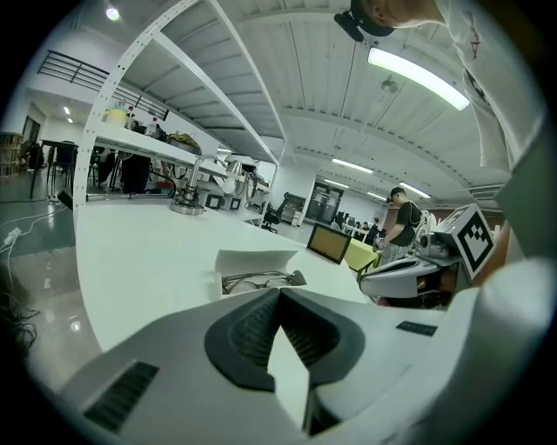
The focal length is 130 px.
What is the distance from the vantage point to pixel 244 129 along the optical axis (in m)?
0.975

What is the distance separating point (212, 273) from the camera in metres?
0.213

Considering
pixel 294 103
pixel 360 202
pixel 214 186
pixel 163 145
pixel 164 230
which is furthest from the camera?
pixel 360 202

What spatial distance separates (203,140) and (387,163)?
5.434 meters

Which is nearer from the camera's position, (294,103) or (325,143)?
(294,103)

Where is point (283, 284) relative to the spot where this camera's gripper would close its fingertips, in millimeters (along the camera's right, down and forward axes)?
(4, 66, 120)

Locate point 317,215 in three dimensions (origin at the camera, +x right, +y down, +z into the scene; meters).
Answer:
(1.455, -0.201, 4.635)

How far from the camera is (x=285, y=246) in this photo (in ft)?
1.574

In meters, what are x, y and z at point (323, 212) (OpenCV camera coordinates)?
(1.667, -0.294, 4.576)

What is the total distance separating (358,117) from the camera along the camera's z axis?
1866 millimetres

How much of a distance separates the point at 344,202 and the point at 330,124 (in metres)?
3.020

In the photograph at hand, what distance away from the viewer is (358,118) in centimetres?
188.7

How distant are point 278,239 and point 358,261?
1550mm

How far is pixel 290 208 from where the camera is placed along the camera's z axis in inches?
182.30

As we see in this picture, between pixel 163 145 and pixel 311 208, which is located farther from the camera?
pixel 311 208

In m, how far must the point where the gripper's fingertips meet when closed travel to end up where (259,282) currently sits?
0.125

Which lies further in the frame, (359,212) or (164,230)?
(359,212)

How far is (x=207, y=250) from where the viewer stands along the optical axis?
0.283 m

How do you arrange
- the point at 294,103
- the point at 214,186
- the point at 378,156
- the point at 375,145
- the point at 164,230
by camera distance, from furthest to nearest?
1. the point at 378,156
2. the point at 375,145
3. the point at 294,103
4. the point at 214,186
5. the point at 164,230

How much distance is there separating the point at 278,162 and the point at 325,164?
3.039 meters

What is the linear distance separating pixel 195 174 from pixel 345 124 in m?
2.783

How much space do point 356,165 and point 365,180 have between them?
1.360m

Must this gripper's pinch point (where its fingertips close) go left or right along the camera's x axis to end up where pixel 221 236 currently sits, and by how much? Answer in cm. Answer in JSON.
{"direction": "left", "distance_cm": 18.1}

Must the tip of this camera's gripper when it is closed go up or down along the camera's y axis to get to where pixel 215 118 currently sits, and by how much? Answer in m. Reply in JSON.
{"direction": "up", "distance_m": 0.905}

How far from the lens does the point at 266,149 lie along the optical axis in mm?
1370

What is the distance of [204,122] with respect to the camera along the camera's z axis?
3.181ft

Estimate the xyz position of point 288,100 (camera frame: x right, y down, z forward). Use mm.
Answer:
(224, -2370, 2036)
